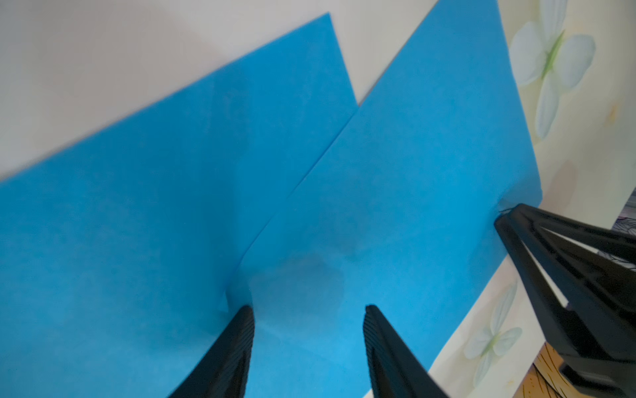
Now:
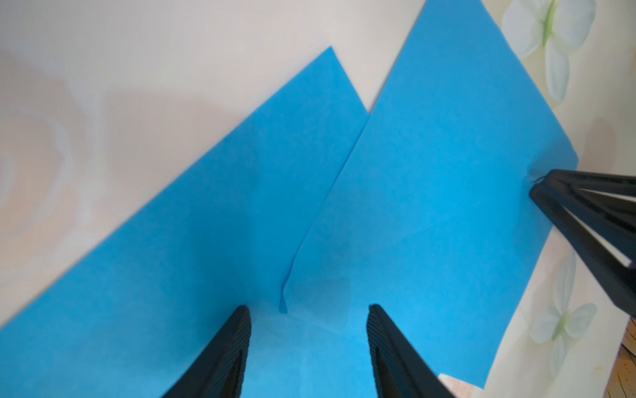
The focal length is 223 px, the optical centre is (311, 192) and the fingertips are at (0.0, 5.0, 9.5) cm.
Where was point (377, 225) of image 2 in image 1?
[342, 226]
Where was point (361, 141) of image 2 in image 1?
[343, 135]
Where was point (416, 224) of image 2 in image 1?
[382, 232]
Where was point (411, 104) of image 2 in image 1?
[405, 108]
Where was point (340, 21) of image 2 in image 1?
out of view
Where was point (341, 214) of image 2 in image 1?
[308, 210]
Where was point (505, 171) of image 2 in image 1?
[478, 195]
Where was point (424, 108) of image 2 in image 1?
[416, 114]
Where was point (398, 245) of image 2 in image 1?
[360, 254]
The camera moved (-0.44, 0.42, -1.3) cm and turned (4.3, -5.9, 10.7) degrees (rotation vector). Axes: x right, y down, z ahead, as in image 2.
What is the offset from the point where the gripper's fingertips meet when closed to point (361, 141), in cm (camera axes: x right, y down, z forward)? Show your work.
In image 1: (343, 135)
Lens distortion: small
Without the rotation = (343, 135) rotated by (-4.3, 5.9, -10.7) degrees = (356, 145)
Parallax in x = 356 - 361 = -5 px, too small to triangulate
Depth by eye: about 10.5 cm
Right of the camera = (x - centre x) * depth / focal length = (361 - 311) * 10.5 / 223 = 2.4 cm
Down from the camera = (y - centre y) * depth / focal length = (141 - 192) * 10.5 / 223 = -2.4 cm
Offset = (right, down, depth) - fingertips = (2.4, -2.4, 10.5) - (0.0, 5.0, 9.5) = (2.4, -7.4, 1.0) cm
Between the fingers? no
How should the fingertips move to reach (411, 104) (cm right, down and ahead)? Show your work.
In image 1: (405, 108)
Lens distortion: small
Without the rotation = (405, 108) rotated by (-4.3, 5.9, -10.7) degrees = (414, 105)
Parallax in x = 414 - 411 = 3 px, too small to triangulate
Depth by eye: about 11.4 cm
Right of the camera: about 5.1 cm
Down from the camera: about -4.2 cm
Offset = (right, down, depth) - fingertips = (5.1, -4.2, 11.4) - (0.0, 5.0, 9.5) = (5.1, -9.2, 1.9) cm
Between the fingers? no
